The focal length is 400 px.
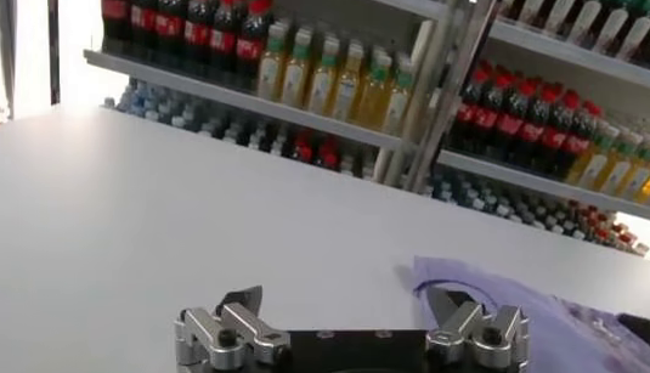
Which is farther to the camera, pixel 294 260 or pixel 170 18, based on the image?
pixel 170 18

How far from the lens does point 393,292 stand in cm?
40.7

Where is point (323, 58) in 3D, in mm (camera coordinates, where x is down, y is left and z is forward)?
(-340, 3, 1080)

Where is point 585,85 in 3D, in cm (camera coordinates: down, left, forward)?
(-35.4, -91.4, 141.4)

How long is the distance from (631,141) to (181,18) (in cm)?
128.9

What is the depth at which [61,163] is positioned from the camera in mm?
441

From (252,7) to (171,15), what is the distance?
0.206 metres

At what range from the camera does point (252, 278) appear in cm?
36.6

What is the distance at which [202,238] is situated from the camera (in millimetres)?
397

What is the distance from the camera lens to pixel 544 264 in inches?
21.54

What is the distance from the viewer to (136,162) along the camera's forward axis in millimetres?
487

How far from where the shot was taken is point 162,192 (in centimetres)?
44.6

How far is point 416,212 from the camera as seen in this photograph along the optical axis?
576mm

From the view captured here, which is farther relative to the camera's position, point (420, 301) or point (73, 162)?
point (73, 162)

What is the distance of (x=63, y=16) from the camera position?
65.23 inches

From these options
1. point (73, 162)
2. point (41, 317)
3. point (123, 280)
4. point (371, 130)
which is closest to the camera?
point (41, 317)

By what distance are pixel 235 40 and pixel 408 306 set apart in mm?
897

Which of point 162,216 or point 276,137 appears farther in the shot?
point 276,137

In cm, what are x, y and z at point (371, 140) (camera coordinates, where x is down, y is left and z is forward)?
(-12.9, -12.9, 113.1)

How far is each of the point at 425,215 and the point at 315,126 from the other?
613 mm

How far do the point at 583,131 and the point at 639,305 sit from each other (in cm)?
76.2

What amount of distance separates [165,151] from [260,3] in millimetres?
711

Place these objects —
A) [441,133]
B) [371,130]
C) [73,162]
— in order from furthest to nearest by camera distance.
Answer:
[371,130], [441,133], [73,162]
